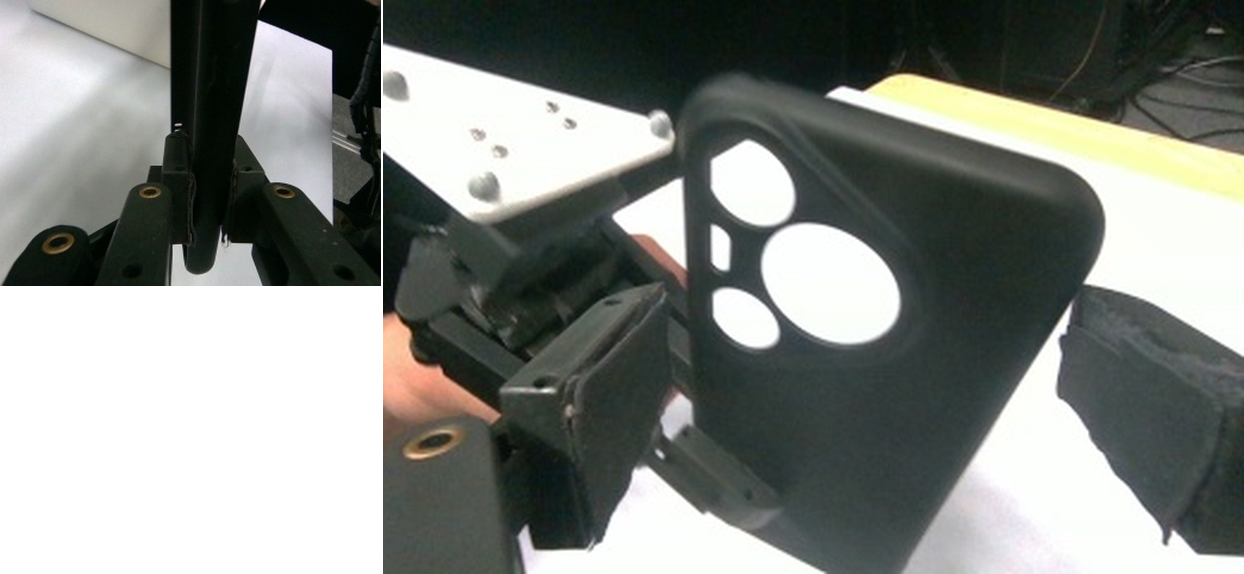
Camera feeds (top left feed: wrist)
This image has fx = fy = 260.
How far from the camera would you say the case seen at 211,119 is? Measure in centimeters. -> 6.4 cm
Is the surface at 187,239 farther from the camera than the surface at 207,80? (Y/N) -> Y
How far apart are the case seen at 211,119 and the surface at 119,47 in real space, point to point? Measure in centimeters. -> 27.7 cm
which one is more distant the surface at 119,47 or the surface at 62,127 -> The surface at 119,47
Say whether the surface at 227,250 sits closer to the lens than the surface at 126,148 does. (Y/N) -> Y
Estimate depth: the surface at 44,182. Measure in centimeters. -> 18.8 cm
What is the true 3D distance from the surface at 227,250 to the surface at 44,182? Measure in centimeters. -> 14.6 cm
